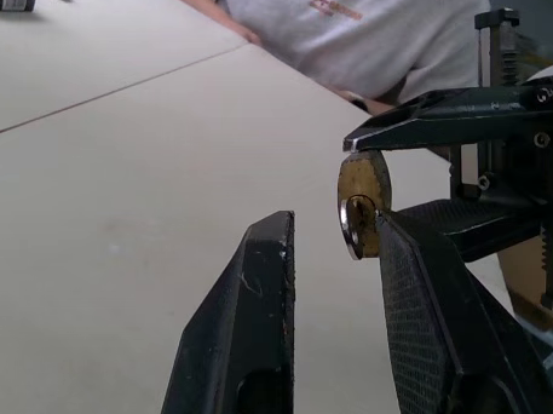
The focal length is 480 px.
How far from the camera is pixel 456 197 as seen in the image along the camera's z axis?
173 millimetres

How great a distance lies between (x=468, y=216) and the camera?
15.5 centimetres

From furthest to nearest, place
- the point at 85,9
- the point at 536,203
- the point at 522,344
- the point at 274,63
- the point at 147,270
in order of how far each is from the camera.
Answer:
the point at 274,63, the point at 85,9, the point at 147,270, the point at 536,203, the point at 522,344

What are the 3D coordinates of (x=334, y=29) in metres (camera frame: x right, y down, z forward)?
(0.090, -0.276, 0.730)

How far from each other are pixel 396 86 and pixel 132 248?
0.626m

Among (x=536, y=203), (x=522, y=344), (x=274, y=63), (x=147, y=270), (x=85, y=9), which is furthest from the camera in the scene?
(x=274, y=63)

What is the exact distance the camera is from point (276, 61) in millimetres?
659

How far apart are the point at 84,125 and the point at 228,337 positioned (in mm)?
292

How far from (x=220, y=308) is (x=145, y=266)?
0.187 m

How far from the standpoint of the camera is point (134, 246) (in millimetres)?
256

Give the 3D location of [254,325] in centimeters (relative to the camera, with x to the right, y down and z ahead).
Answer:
(-0.3, 1.5, 6.3)

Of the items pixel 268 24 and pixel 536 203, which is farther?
pixel 268 24

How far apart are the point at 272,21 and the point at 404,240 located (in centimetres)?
72.4

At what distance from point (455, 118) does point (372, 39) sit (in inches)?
25.54

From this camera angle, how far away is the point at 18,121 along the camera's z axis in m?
0.291

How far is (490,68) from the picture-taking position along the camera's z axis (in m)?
0.169

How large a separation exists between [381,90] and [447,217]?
2.147 ft

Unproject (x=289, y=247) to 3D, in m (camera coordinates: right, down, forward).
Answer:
(0.002, 0.007, 0.079)

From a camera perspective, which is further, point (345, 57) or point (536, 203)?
point (345, 57)

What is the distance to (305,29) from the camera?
28.97 inches

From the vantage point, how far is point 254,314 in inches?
2.54

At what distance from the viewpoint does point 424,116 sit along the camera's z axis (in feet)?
0.417

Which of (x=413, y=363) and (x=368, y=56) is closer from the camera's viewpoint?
(x=413, y=363)
